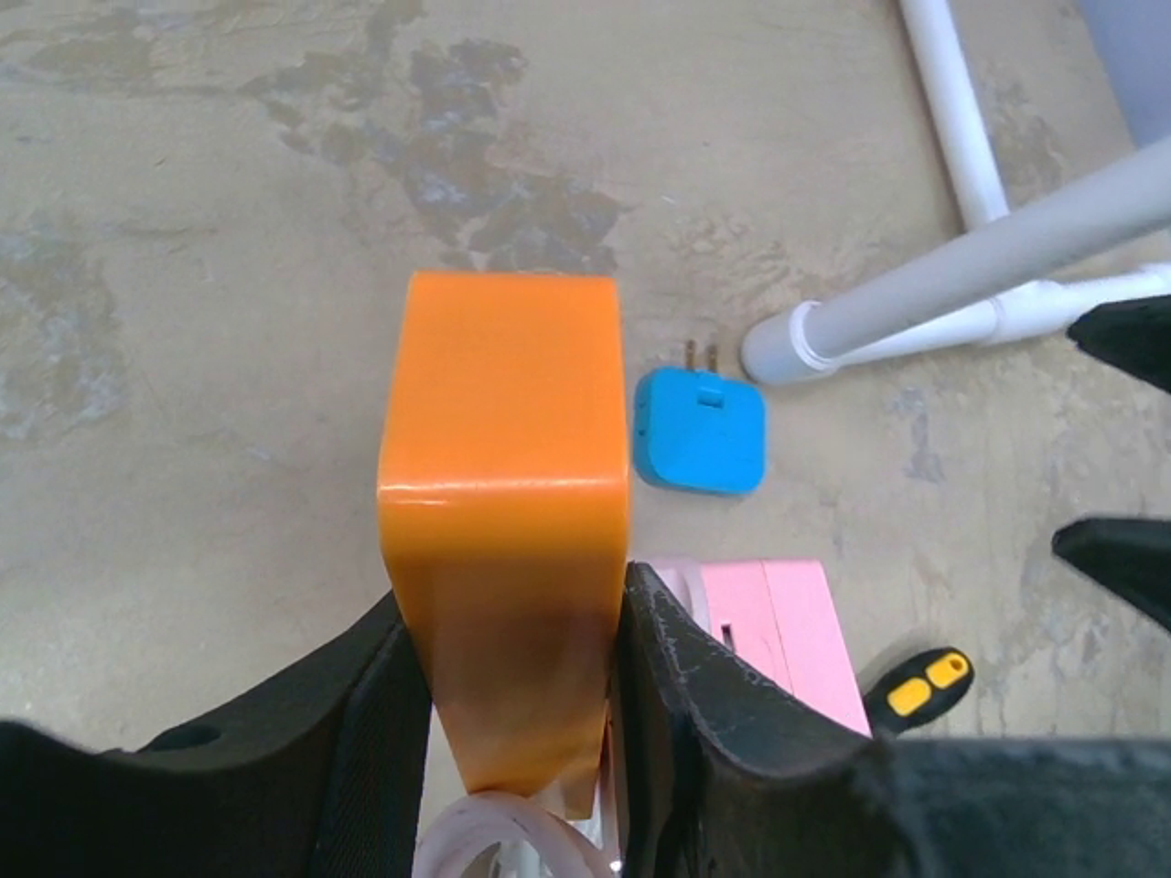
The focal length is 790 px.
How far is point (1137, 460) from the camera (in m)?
0.537
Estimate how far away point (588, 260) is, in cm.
37.3
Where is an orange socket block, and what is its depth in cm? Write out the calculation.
Location: (505, 425)
Endpoints: (381, 538), (626, 549)
Size in pixels = sqrt((626 - 381)^2 + (549 - 538)^2) = 245 px
Real size ≈ 3.0 cm
Depth = focal length * real size / size in pixels = 790 * 3.0 / 245 = 9.7 cm
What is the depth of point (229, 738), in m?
0.076
